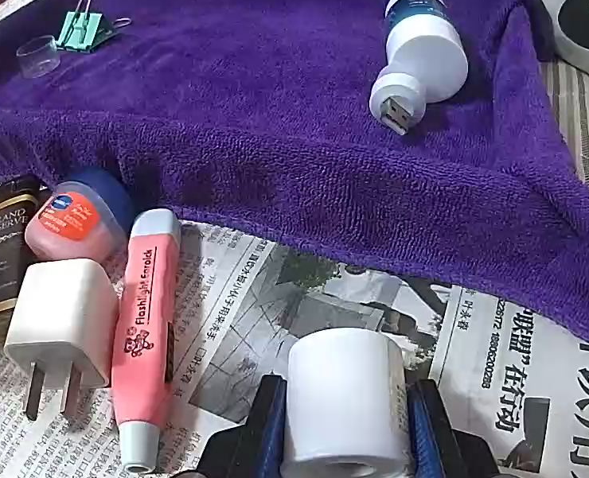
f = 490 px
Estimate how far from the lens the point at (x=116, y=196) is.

~16.0 centimeters

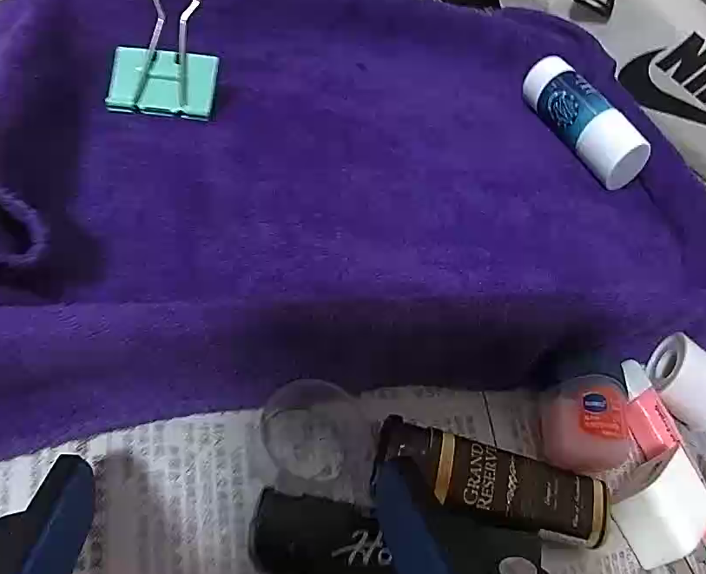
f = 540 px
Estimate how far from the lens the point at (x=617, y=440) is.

~14.9 centimeters

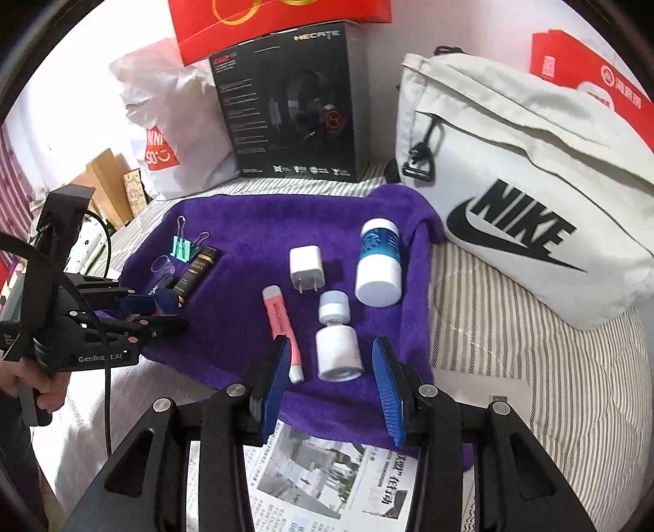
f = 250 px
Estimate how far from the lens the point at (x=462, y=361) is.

~17.0 centimeters

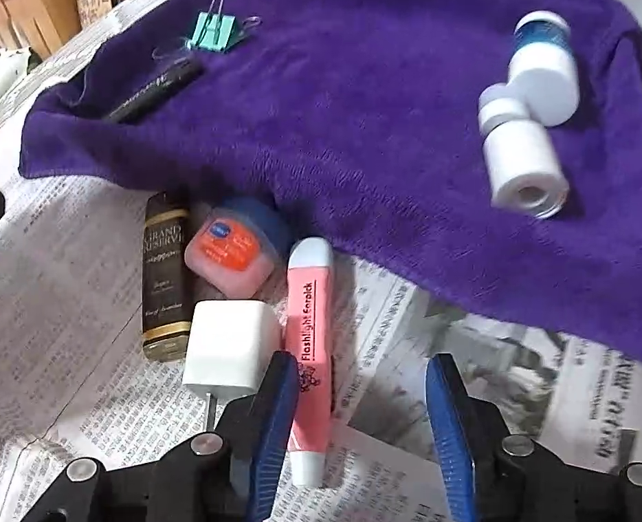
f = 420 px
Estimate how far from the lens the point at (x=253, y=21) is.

~28.8 centimeters

